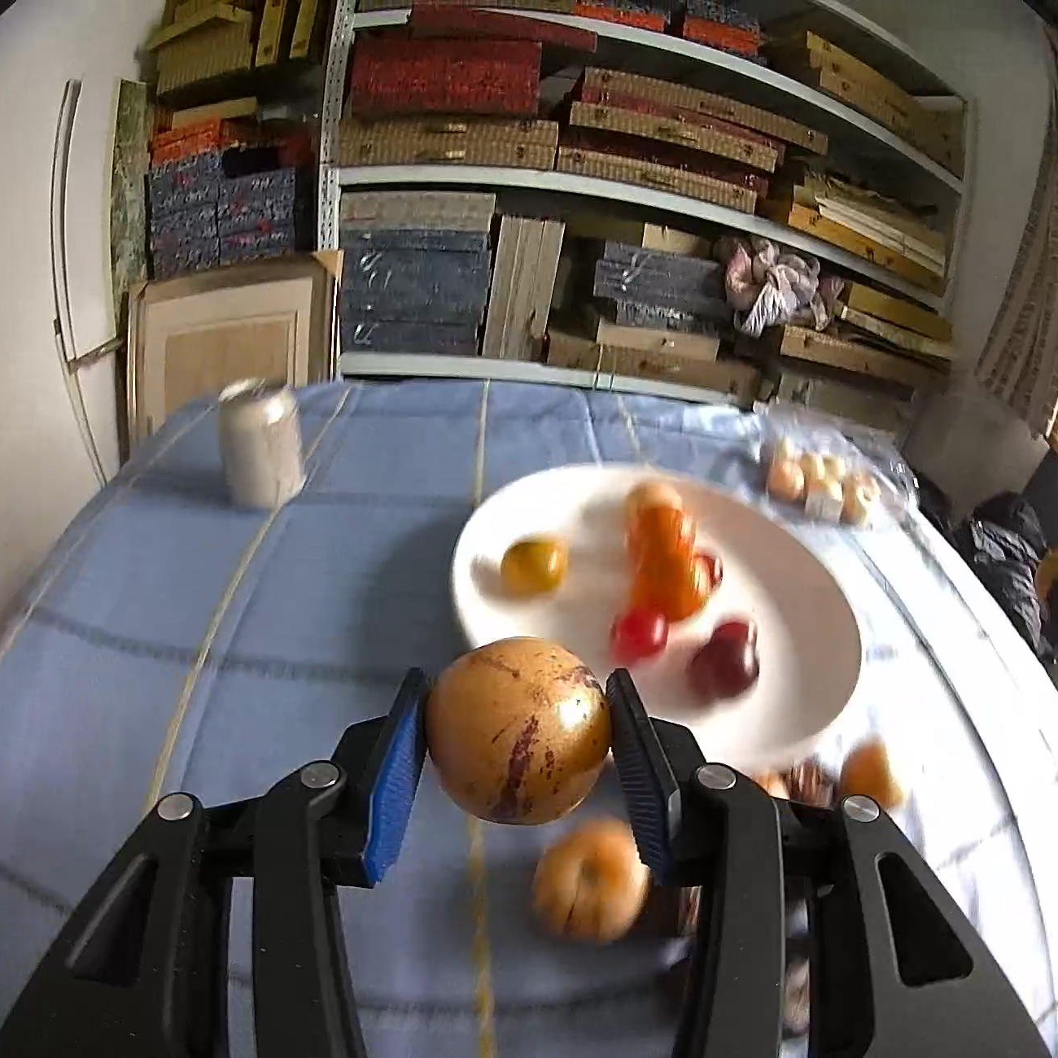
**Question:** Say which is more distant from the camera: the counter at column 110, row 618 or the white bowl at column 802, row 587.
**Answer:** white bowl

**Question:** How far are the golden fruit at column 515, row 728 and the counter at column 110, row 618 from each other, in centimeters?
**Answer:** 30.0

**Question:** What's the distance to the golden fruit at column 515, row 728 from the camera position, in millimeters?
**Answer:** 96

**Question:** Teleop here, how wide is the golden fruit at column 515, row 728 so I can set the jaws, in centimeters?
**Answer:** 4.0

